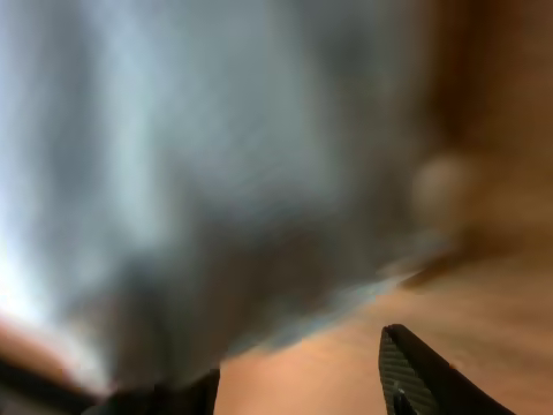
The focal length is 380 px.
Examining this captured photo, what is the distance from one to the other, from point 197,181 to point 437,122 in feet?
0.206

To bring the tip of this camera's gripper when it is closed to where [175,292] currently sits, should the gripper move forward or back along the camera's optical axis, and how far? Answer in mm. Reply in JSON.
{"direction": "forward", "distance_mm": 31}

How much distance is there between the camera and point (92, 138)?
11.0cm

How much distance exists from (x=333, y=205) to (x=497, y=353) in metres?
0.067

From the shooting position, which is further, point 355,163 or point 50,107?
point 50,107

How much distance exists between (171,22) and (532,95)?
0.240 ft

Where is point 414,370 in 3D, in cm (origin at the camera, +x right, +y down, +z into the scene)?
(2.6, 3.0, 6.8)

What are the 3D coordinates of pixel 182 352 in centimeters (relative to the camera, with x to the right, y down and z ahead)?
(-1.9, 2.9, 7.6)

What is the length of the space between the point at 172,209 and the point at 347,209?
0.052 metres

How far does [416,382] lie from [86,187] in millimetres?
110

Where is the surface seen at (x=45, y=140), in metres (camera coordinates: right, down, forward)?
(-0.070, -0.021, 0.117)

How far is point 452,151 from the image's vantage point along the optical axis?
0.076 m

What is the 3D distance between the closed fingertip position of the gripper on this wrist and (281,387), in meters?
0.081

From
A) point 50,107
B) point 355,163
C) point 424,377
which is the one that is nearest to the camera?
point 424,377

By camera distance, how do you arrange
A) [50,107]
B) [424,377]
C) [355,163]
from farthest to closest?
1. [50,107]
2. [355,163]
3. [424,377]

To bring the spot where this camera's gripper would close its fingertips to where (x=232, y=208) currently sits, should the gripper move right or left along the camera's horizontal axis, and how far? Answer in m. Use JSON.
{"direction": "left", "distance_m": 0.018}

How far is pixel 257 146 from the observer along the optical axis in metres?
0.092

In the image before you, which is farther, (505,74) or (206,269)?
(206,269)

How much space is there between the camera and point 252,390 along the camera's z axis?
0.569ft

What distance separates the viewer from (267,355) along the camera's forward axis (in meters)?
0.150

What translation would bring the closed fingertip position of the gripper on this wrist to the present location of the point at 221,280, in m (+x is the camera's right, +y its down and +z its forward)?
(-0.023, -0.011, 0.027)

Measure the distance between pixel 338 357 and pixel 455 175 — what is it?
0.277 ft

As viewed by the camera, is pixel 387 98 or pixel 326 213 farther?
pixel 326 213

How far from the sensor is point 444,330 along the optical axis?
10.8 centimetres

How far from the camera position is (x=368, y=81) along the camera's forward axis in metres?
0.074

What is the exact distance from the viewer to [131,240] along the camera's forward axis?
12.6 cm

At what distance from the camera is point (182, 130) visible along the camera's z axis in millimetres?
96
